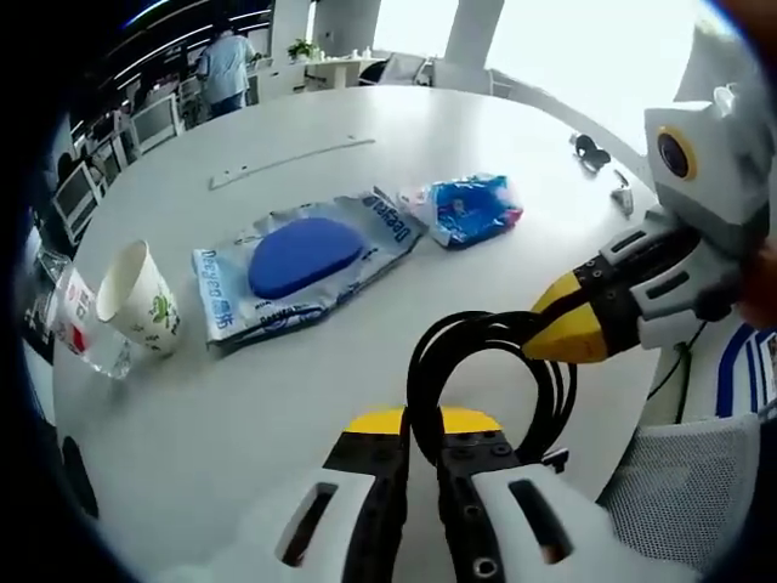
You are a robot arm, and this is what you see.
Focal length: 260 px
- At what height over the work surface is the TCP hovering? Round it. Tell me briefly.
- The drop is 0.05 m.
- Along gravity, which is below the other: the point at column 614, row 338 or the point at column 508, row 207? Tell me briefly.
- It's the point at column 508, row 207.
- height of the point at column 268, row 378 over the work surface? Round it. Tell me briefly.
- Its height is 0.00 m.
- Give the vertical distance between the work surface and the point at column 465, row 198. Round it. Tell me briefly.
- Its height is 0.02 m.
